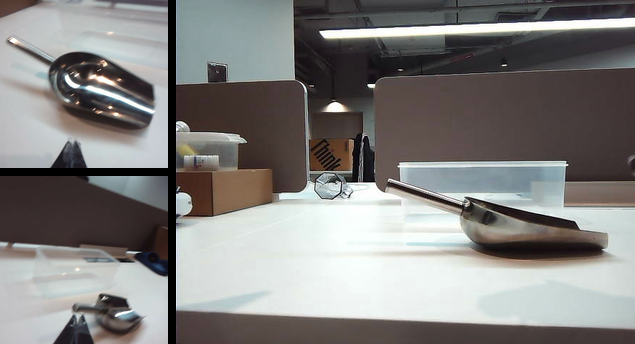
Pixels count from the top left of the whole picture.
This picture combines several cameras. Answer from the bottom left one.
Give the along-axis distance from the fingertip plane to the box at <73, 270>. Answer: 24.6 centimetres
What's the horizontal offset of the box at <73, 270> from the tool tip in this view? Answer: Left by 5.2 centimetres
